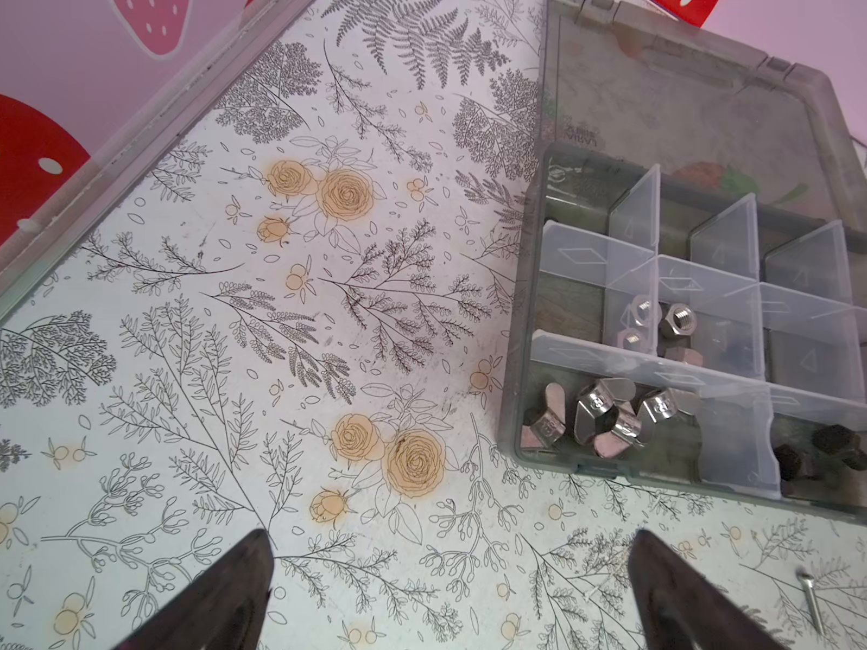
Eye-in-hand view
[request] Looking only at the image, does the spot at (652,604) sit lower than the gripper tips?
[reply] yes
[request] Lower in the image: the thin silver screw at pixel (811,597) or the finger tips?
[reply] the thin silver screw at pixel (811,597)
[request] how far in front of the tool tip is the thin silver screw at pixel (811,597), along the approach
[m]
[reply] 0.085 m
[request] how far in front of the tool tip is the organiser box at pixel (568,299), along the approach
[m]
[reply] 0.192 m
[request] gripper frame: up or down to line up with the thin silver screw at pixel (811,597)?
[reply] down
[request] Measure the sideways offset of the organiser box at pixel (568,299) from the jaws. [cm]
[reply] 8.4 cm to the right
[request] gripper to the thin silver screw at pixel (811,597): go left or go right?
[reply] right
